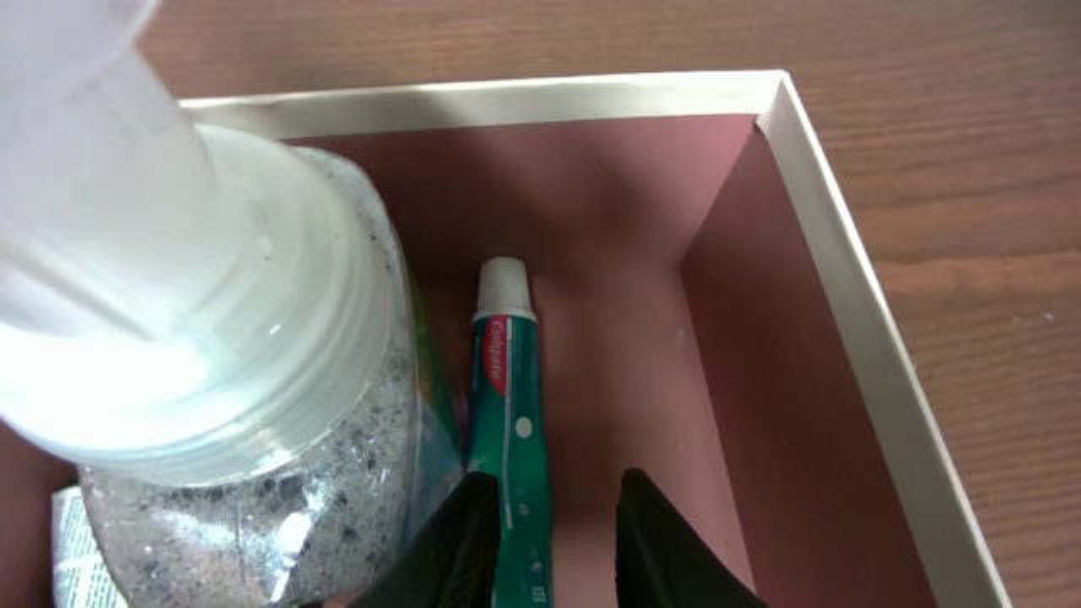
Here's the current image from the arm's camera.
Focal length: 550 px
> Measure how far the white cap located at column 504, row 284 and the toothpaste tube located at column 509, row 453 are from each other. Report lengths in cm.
approx 5.4 centimeters
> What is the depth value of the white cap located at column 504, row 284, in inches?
Depth: 7.1 inches.
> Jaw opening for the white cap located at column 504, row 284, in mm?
Somewhere near 16 millimeters.
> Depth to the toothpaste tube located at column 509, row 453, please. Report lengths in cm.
Roughly 15.7 centimeters.
